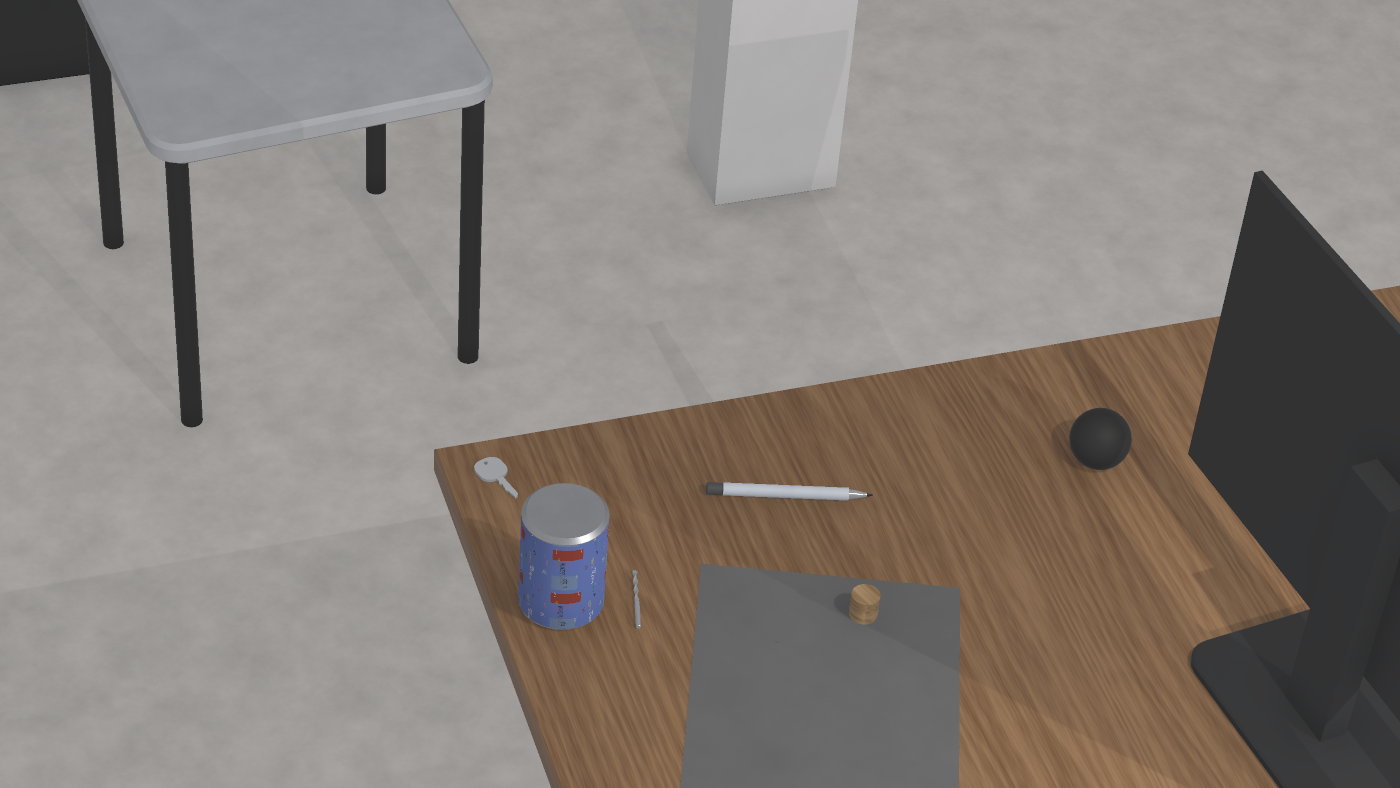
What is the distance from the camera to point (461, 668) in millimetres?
3748

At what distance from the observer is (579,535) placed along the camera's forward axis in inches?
101.99

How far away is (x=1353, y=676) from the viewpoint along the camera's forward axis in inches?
100.91

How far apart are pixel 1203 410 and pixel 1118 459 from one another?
5.30 inches

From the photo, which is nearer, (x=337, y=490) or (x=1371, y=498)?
(x=1371, y=498)

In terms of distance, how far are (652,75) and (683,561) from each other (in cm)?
202.7

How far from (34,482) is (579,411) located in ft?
2.321

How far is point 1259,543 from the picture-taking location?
2678 mm

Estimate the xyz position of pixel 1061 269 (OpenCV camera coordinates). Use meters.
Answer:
(0.509, -0.175, 4.384)

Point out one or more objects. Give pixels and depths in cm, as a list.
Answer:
- cylinder (864,604): 267.2 cm
- can (563,556): 259.6 cm

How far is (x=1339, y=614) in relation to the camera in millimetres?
2532

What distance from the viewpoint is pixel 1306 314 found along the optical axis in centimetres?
252.2

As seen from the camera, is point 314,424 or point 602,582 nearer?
point 602,582

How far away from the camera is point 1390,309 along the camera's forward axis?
3.052 metres

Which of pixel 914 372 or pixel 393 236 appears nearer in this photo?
pixel 914 372

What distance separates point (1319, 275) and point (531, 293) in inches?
75.68

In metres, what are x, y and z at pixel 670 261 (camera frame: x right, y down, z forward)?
(-0.041, -0.185, 4.340)

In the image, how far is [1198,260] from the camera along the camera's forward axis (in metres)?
4.419
